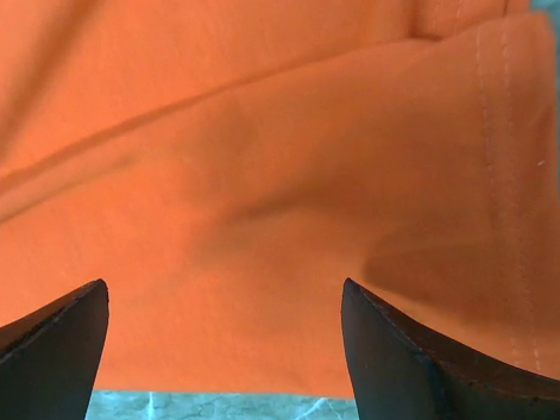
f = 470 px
**Question:** Is the orange cloth at (222, 135) at a distance of less than 4.1 cm from the tips of the gripper fingers? Reply YES or NO.
**Answer:** NO

